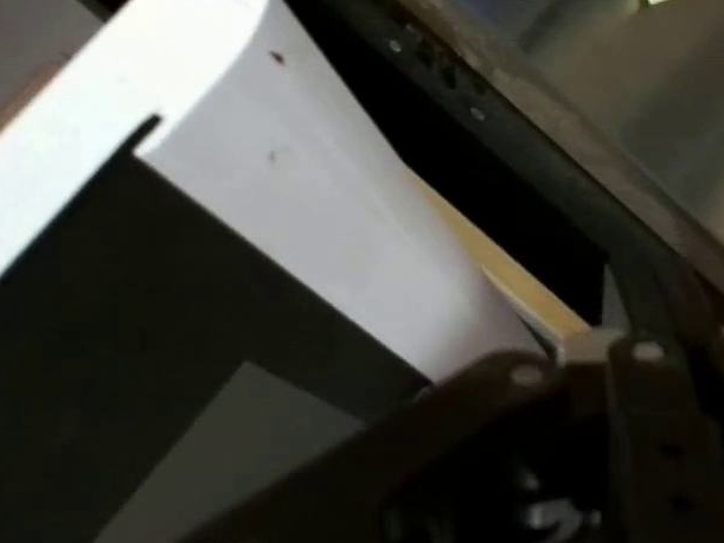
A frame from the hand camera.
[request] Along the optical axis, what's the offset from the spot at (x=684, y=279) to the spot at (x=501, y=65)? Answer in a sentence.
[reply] Relative to the spot at (x=684, y=279), the spot at (x=501, y=65) is further back by 26.1 cm.
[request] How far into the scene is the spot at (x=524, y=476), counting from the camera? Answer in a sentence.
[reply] The photo places the spot at (x=524, y=476) at a depth of 12.2 cm.
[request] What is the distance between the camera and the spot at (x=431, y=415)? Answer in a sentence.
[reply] The distance between the camera and the spot at (x=431, y=415) comes out to 11.1 cm.
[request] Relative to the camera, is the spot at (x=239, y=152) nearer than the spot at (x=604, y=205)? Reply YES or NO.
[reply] YES
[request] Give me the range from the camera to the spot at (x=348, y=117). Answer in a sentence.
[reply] Looking through the camera, the spot at (x=348, y=117) is about 19.3 cm away.
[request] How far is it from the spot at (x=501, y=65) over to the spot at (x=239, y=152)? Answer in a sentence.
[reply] The actual distance between the spot at (x=501, y=65) and the spot at (x=239, y=152) is close to 26.3 cm.
